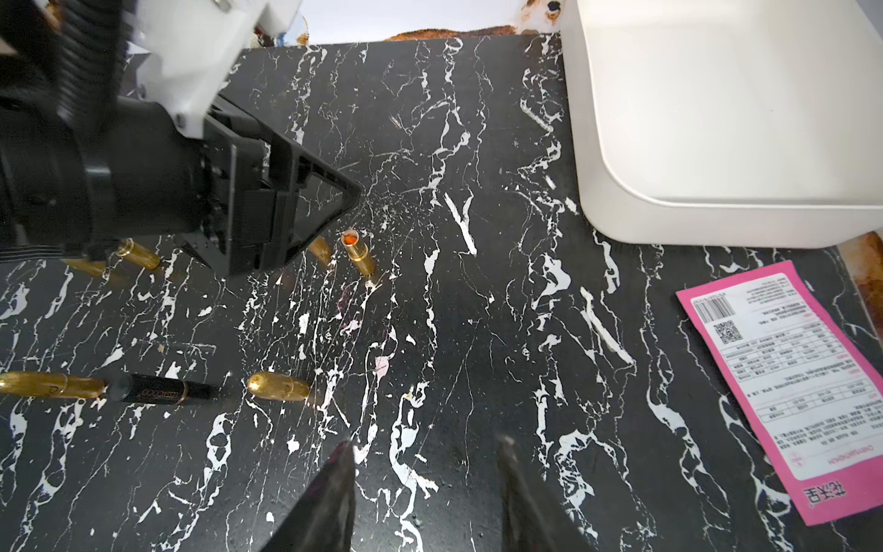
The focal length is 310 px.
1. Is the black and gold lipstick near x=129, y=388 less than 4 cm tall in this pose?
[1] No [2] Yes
1
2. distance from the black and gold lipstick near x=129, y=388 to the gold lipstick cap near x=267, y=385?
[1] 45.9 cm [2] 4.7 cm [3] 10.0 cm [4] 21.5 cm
3
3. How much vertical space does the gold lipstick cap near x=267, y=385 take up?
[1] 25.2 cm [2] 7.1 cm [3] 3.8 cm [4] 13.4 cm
2
